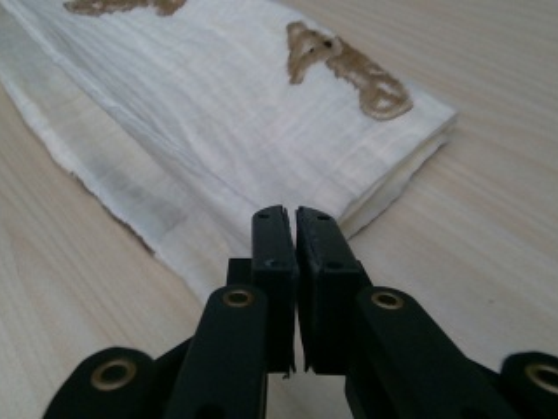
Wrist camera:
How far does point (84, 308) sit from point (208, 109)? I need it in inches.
4.2
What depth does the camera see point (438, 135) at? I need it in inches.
6.7
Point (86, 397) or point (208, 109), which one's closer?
point (86, 397)
